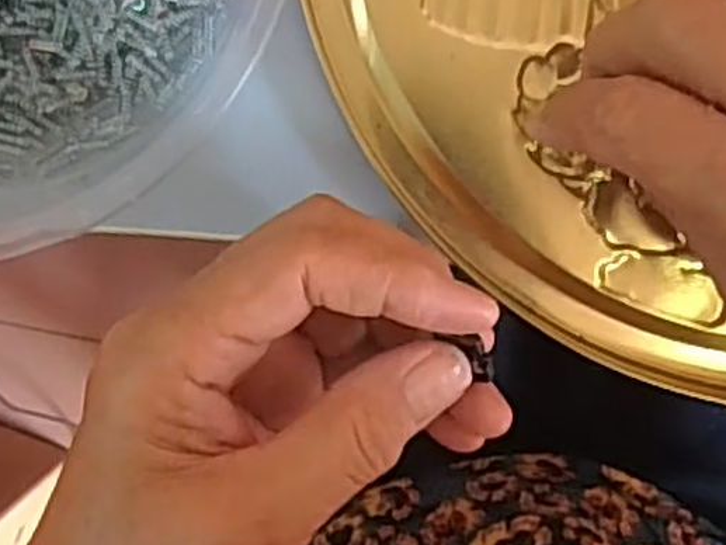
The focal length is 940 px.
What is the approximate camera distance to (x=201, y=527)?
0.685 feet

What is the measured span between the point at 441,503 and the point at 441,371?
0.485ft

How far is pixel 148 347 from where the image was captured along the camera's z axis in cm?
21.0

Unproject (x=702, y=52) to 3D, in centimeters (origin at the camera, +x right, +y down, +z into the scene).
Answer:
(7.7, -5.0, 21.0)

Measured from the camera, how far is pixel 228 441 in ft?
0.72

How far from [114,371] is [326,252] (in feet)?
0.18

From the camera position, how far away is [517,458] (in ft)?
1.24

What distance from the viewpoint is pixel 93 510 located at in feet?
0.71

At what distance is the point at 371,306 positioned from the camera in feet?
0.71

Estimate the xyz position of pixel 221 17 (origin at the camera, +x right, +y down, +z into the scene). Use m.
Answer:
(-0.041, -0.073, 0.264)

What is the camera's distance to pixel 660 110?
0.21 meters

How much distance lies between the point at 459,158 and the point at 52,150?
0.12 meters

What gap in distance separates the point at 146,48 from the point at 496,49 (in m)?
0.10

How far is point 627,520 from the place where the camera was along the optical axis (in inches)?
13.72

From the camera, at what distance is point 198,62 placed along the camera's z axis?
10.49 inches

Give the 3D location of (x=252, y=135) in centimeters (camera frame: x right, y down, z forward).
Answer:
(-3.3, -4.1, 27.6)
